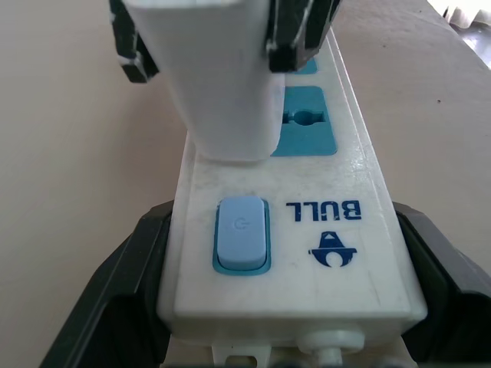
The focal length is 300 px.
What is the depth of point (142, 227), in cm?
7.9
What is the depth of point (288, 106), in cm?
10.1
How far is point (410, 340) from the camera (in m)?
0.071
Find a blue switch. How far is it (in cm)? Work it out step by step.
Pixel: (241, 253)
Edge pixels: (242, 196), (242, 274)
Size in pixels = 274 - 196 = 78 px
True size ~ 1.9 cm
Distance = focal length * true size / size in pixels = 300 * 1.9 / 78 = 7.3 cm
